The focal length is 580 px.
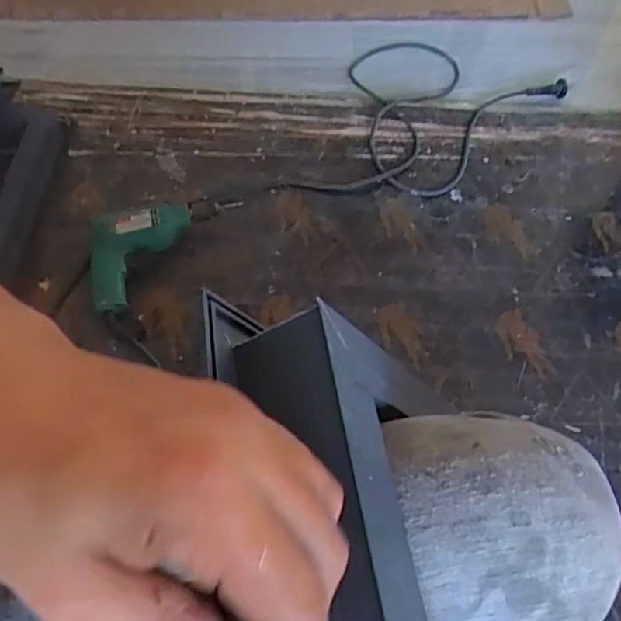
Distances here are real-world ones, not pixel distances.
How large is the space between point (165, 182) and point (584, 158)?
2.261 feet

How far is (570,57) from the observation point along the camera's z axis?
105.3cm

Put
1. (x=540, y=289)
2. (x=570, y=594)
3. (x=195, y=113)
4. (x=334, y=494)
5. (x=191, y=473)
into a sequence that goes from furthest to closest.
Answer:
(x=195, y=113), (x=540, y=289), (x=570, y=594), (x=334, y=494), (x=191, y=473)

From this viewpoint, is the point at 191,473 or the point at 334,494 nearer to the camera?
the point at 191,473

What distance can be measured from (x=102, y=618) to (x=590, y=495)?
0.185 metres

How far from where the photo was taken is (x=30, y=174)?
97.5 centimetres

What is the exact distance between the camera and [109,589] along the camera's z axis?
0.155 m

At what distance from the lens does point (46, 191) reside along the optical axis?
964 mm

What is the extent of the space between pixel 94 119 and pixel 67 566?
1026mm

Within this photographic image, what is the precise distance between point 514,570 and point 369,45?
3.538 feet

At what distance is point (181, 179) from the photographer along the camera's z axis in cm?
93.5

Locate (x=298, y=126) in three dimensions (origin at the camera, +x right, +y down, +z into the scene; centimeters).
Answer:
(-2.1, -32.0, 100.6)

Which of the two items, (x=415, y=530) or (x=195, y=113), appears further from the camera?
(x=195, y=113)

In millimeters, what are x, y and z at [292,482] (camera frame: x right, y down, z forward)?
(-5, 50, 168)

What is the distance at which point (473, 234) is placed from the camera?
2.909ft

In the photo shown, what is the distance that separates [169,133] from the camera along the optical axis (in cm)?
101.0

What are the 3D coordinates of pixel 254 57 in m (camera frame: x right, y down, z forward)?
(-0.108, -0.491, 1.122)

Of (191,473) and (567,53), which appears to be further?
(567,53)

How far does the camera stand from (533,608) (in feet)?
0.696

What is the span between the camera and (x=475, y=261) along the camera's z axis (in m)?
0.859

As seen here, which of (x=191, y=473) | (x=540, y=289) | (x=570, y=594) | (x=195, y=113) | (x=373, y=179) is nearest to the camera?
(x=191, y=473)

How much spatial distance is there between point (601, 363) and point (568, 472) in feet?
2.038

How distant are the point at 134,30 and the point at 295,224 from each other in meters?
0.662
